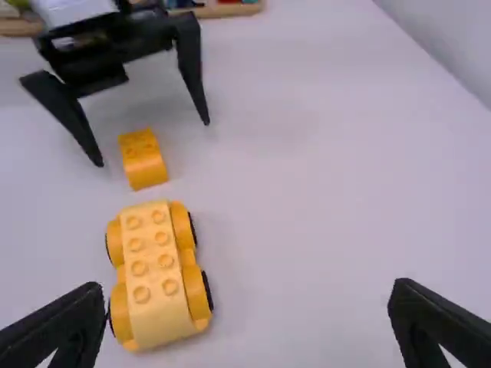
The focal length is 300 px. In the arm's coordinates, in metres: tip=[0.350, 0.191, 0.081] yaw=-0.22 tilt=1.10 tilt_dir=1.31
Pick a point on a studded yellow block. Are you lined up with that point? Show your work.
Studded yellow block: pixel (146, 170)
Going straight down, the gripper lands at: (235, 355)
Error right in the picture ≈ -0.077 m
Error up in the picture ≈ 0.133 m
Picture right, in the arm's axes = (cos(yaw), sin(yaw)) = (cos(-0.22), sin(-0.22)) = (0.976, -0.218)
Picture up, in the arm's axes = (-sin(yaw), cos(yaw)) = (0.218, 0.976)
Move = error right × picture right + error up × picture up = -0.077 × (0.976, -0.218) + 0.133 × (0.218, 0.976) = (-0.046, 0.147) m
Goal = tip + move = (0.350, 0.191) + (-0.046, 0.147) = (0.304, 0.338) m
Distance to move = √((-0.046)² + 0.147²) = 0.154 m
Lined up (within 0.02 m)? 0.154 ≥ 0.02, so no
